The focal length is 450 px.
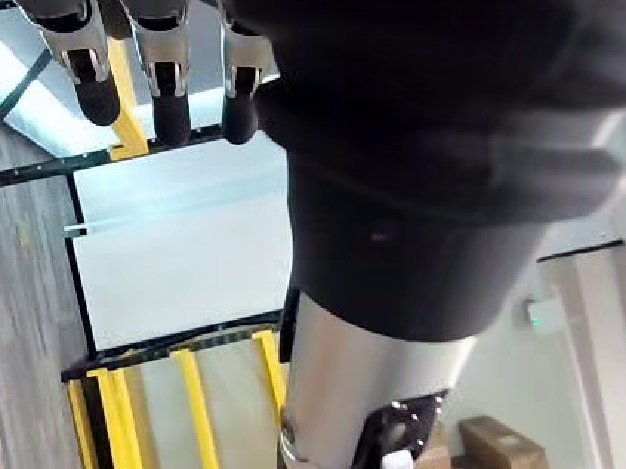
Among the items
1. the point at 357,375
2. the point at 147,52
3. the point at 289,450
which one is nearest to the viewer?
the point at 357,375

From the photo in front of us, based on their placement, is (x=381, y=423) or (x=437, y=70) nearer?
(x=437, y=70)

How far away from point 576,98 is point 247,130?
0.14 m

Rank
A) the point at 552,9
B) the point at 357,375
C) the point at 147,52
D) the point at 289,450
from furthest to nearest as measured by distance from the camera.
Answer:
the point at 147,52, the point at 289,450, the point at 357,375, the point at 552,9

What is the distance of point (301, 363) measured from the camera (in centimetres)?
7.9

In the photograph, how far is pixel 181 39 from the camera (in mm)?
128

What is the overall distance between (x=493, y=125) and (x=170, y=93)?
135 mm

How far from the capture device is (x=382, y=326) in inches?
2.63

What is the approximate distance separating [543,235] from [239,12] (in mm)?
52

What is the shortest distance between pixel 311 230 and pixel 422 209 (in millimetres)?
16

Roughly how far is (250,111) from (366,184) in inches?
4.59

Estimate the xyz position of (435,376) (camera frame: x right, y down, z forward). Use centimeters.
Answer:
(1.8, 2.2, 7.3)

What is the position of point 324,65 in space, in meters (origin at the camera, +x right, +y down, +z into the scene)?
(0.001, -0.020, 0.053)

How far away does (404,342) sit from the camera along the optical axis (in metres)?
0.07

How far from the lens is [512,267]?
6.5 centimetres

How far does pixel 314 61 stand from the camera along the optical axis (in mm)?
53

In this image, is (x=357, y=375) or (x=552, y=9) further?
(x=357, y=375)

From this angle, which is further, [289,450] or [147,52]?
[147,52]

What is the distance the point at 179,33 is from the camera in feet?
0.41

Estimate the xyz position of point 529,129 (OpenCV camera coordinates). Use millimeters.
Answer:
(23, -12, 52)

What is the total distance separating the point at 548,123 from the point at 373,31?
0.02 meters

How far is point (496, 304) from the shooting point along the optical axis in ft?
0.22

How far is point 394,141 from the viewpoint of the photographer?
5.3 cm
